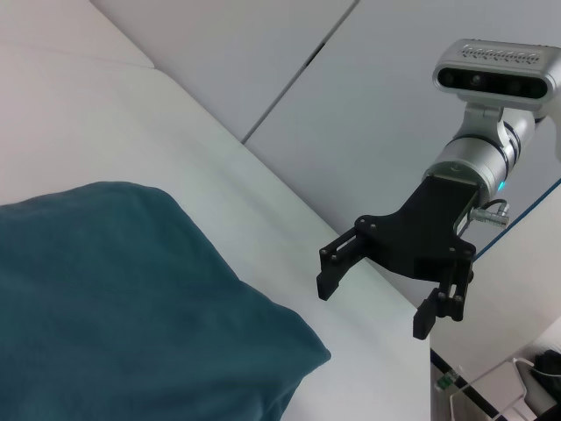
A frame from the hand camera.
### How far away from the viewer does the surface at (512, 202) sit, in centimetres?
76.6 cm.

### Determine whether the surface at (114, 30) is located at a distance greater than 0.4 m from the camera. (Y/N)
Y.

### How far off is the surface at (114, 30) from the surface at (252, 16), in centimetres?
23.4 cm.

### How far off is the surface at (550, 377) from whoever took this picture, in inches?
87.1 in.

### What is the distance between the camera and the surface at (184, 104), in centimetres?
82.4 cm.

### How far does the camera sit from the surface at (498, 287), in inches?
90.9 in.

